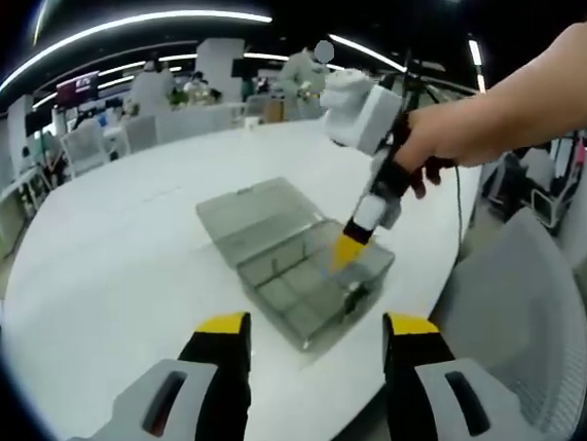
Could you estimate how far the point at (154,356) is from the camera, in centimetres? 17.3 cm
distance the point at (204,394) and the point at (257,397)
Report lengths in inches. 6.3 in
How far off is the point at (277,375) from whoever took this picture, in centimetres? 17.6 cm
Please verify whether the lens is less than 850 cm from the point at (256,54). yes
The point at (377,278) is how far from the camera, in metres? 0.234 m
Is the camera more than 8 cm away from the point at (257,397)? yes
